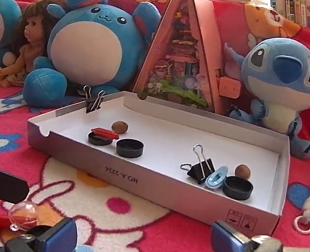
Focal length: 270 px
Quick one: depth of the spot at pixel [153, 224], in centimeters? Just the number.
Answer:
23.3
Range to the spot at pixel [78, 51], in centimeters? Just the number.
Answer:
50.7
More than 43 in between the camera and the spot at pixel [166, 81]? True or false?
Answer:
False
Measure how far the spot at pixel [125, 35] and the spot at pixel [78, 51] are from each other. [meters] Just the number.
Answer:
0.095
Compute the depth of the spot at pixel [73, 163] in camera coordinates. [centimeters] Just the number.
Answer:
29.8
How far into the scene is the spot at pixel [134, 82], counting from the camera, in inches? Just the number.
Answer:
21.2
